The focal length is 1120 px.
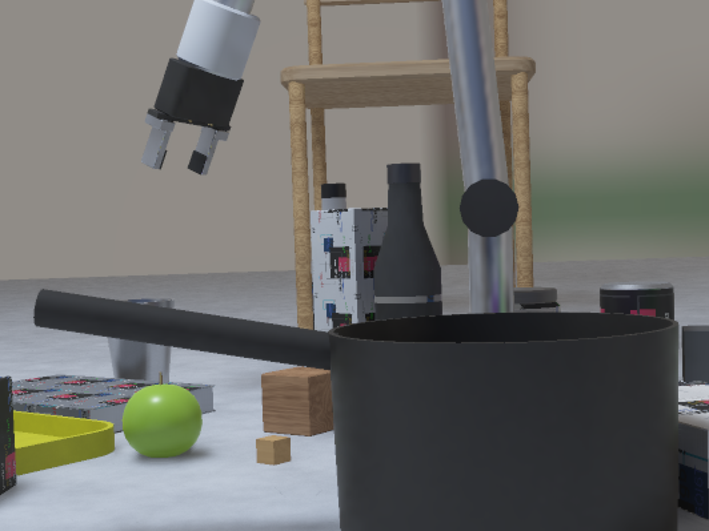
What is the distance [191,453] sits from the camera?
2.929ft

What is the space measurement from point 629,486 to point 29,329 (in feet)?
6.146

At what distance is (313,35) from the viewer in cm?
228.0

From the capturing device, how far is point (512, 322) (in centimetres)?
74.0

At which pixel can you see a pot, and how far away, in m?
(469, 425), 0.552 m

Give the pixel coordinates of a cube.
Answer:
[273, 450]

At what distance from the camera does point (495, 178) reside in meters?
1.142

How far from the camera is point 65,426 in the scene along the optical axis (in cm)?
96.6

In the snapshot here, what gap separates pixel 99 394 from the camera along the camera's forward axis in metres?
1.065

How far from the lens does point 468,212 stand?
3.762 feet

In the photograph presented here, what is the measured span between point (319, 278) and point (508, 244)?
8.88 inches

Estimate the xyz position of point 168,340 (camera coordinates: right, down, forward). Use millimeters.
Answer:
(-106, 42, 636)

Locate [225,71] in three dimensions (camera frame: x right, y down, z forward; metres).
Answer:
(-0.134, -0.202, 1.165)

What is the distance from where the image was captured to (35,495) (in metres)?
0.762

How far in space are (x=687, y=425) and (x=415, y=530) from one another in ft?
0.616
